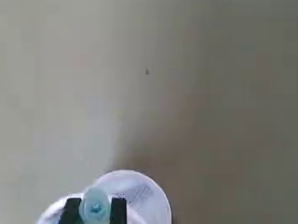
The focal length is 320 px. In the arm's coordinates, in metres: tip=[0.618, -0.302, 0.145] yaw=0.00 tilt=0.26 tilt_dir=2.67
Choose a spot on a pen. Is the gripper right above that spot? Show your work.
Pen: pixel (96, 211)
Spot straight below the gripper: (97, 216)
Offset right in the picture ≈ 0.002 m
Offset up in the picture ≈ 0.005 m
Picture right, in the arm's axes = (cos(yaw), sin(yaw)) = (cos(0.00), sin(0.00)) = (1.000, 0.000)
Picture up, in the arm's axes = (-sin(yaw), cos(yaw)) = (0.000, 1.000)
Move = offset right × picture right + offset up × picture up = 0.002 × (1.000, 0.000) + 0.005 × (0.000, 1.000) = (0.002, 0.005) m
New position = tip + move = (0.618, -0.302) + (0.002, 0.005) = (0.620, -0.297) m
Length of the move = √(0.002² + 0.005²) = 0.005 m
Lined up (within 0.02 m)? 0.005 < 0.02, so yes
